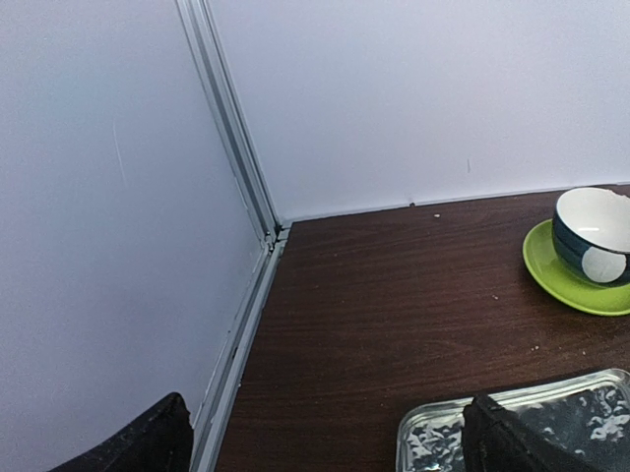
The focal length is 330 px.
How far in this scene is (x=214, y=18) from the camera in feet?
1.172

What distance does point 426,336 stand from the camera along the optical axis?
267 mm

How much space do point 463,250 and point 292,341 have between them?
208 millimetres

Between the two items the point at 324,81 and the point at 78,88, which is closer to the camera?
the point at 78,88

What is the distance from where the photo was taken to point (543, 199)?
38.8cm

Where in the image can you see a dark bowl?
(591, 236)

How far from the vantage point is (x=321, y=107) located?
0.419 meters

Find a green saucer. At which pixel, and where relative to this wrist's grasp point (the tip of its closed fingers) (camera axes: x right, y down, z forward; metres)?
(556, 280), offset (0.221, -0.020, 0.168)

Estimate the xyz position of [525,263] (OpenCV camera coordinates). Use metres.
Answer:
(0.213, 0.018, 0.305)

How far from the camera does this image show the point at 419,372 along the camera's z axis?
0.788ft

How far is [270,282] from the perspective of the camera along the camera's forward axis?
0.382 m

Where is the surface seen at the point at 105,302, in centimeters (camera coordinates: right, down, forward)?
(-15.9, 4.1, 20.5)

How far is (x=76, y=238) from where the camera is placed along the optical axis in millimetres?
185

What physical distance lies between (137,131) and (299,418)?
0.930 feet

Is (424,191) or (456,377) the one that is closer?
(456,377)

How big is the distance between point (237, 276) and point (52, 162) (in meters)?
0.279

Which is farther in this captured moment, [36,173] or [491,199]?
[491,199]

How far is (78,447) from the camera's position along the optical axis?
0.143m

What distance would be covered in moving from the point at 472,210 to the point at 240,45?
37.9 cm
